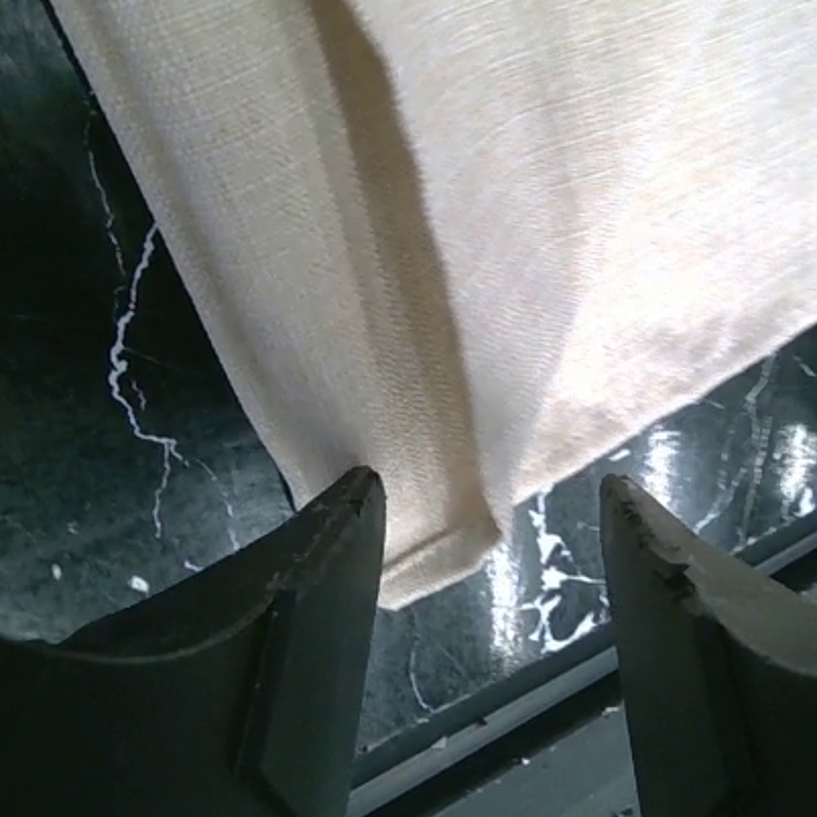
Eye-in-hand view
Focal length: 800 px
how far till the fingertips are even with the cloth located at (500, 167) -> Estimated 47 millimeters.
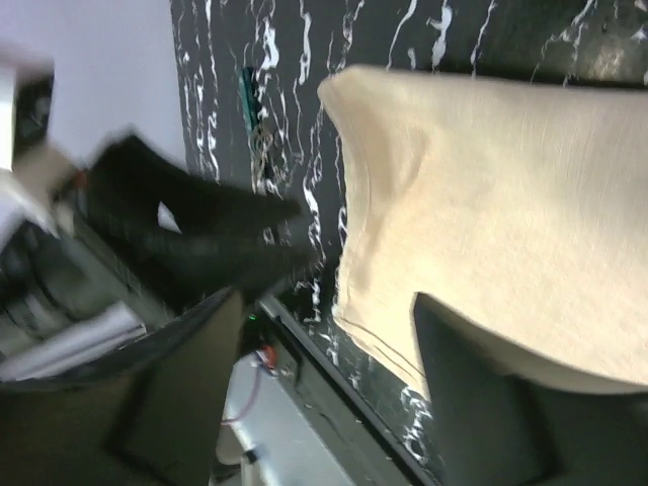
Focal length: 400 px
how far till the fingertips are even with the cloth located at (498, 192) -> Estimated 85 millimeters.
